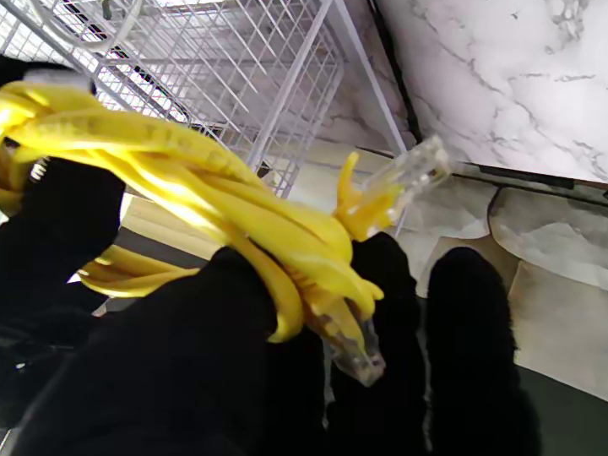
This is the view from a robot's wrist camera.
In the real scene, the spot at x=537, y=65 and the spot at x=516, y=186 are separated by 48.2 centimetres, point to point.
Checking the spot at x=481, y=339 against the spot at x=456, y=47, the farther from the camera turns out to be the spot at x=456, y=47.
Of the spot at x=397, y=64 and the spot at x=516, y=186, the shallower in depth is the spot at x=397, y=64.
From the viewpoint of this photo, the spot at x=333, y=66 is 34.2 centimetres away.
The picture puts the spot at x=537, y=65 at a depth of 31.8 centimetres.
